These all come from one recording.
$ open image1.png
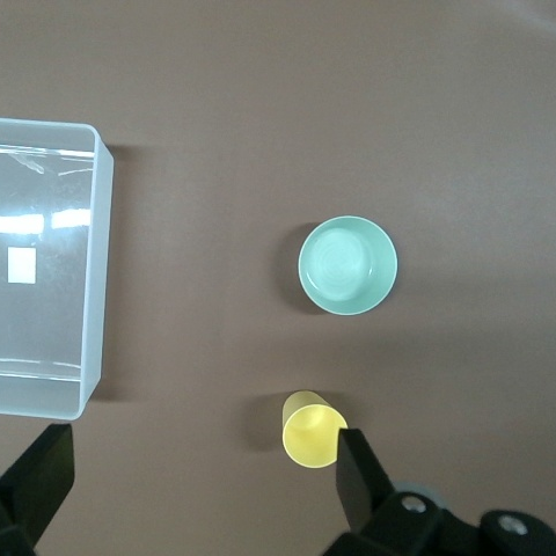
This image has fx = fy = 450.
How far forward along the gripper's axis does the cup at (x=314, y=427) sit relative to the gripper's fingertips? roughly 15.2 in
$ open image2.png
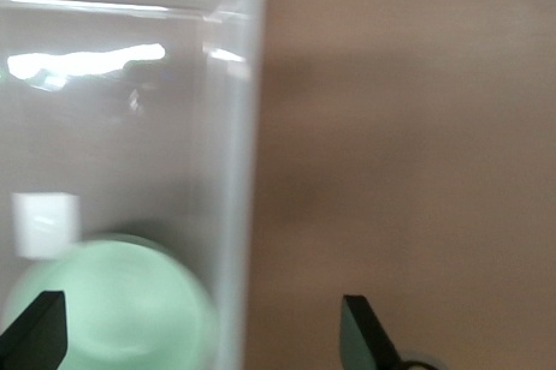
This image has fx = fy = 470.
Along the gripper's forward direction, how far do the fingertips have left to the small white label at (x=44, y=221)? roughly 6.2 in
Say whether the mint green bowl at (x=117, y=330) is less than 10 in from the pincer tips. yes
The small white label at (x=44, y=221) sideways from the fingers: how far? left 4.8 in
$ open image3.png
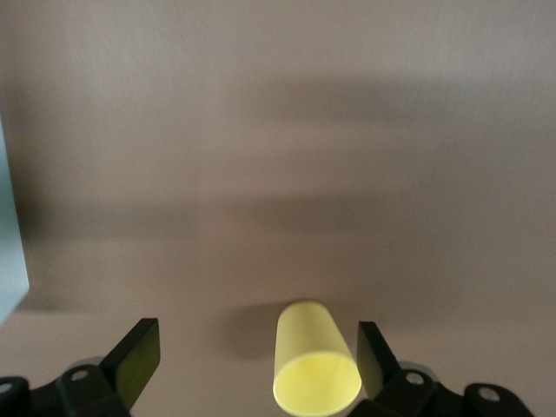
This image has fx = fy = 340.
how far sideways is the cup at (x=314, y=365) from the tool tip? right 1.7 in
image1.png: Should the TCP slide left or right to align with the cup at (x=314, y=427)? right
